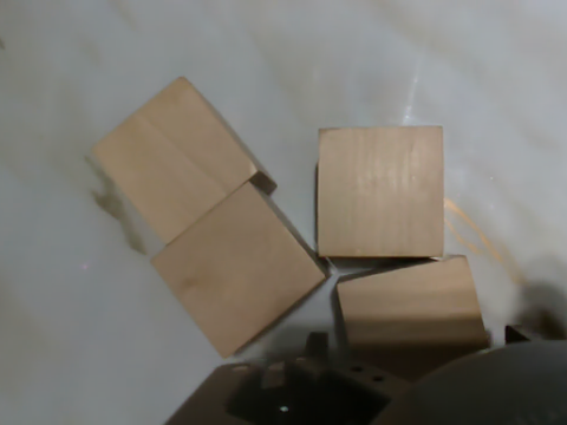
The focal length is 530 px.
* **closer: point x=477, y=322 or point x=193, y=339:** Point x=477, y=322.
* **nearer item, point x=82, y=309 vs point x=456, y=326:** Point x=456, y=326.
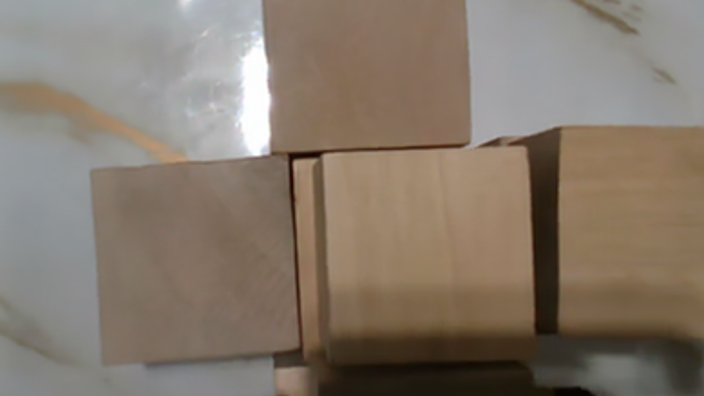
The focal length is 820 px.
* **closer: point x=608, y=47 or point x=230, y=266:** Point x=230, y=266.
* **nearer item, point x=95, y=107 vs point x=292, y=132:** Point x=292, y=132.
